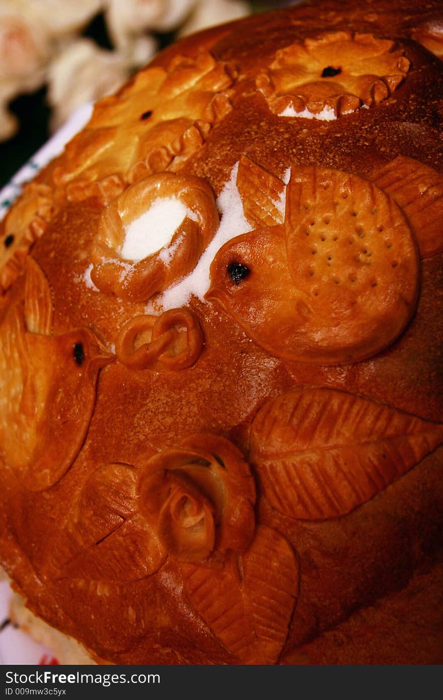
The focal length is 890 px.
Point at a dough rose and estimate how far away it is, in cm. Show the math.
Pixel: (199, 499)
Edge pixels: (183, 441), (215, 559)
Apparent span = sqrt((215 - 183)^2 + (559 - 441)^2) = 122 px
Real span ≈ 4.7 cm
Depth = focal length * real span / apparent span = 890 * 4.7 / 122 = 34.3 cm
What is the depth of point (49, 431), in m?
0.381
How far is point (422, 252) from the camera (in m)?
0.341
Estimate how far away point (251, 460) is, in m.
0.345
